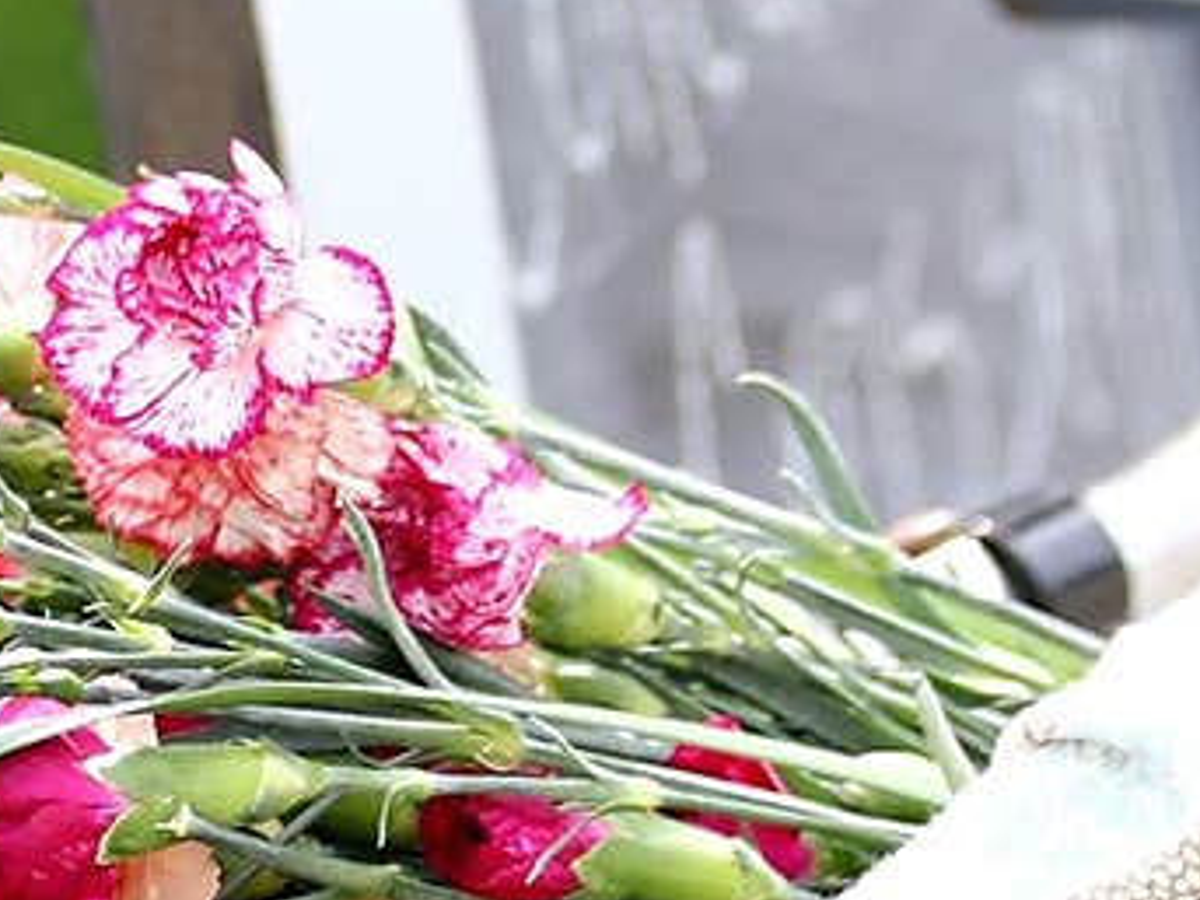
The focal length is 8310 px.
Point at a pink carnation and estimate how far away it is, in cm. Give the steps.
Position in the image: (208, 313)
Opposite edges: (43, 330), (383, 288)
Apparent span = √((383 − 43)² + (330 − 288)²) = 343 px
Physical span ≈ 5.9 cm
Depth = focal length × physical span ÷ apparent span = 8310 × 5.9 ÷ 343 = 142.9 cm
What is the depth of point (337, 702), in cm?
144.6
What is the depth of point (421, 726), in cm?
144.7
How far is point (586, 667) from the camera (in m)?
1.51
